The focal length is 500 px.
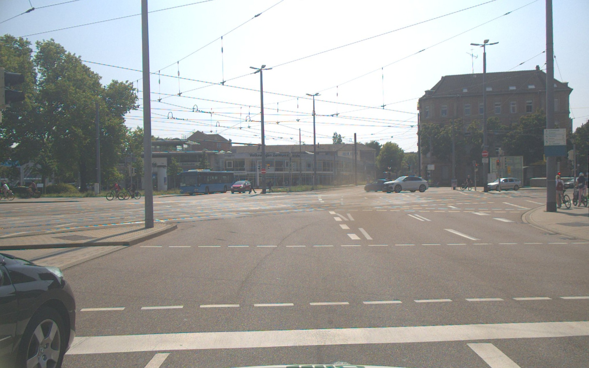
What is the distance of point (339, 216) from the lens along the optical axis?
2109cm

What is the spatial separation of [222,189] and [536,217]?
171 ft

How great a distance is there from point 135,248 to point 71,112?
196 feet

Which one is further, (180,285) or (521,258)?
(521,258)

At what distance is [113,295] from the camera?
6.71 metres

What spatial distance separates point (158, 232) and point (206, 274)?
6088 mm

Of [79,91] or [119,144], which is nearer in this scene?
[79,91]

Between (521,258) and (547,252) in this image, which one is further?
(547,252)

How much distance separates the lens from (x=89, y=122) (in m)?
66.6

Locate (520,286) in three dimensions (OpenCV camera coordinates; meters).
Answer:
(3.28, 1.49, 7.35)

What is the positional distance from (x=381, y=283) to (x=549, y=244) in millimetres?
7139

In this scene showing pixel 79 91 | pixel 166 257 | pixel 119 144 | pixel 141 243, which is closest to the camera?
pixel 166 257

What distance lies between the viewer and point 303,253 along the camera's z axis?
1082cm

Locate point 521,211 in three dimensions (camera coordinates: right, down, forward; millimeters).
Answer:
(10641, 1400, 23674)

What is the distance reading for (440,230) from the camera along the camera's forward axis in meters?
15.9

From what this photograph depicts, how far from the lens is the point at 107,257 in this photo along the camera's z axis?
10.0 m

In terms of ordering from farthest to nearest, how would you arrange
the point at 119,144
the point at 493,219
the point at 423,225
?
the point at 119,144, the point at 493,219, the point at 423,225

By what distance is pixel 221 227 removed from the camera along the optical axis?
54.3 feet

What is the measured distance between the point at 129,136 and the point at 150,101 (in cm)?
6635

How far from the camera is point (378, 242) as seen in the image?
42.4 feet

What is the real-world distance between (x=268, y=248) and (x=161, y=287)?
4609 millimetres

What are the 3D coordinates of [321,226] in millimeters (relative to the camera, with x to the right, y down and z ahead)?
(783, 1502, 17061)

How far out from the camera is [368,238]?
13.8m
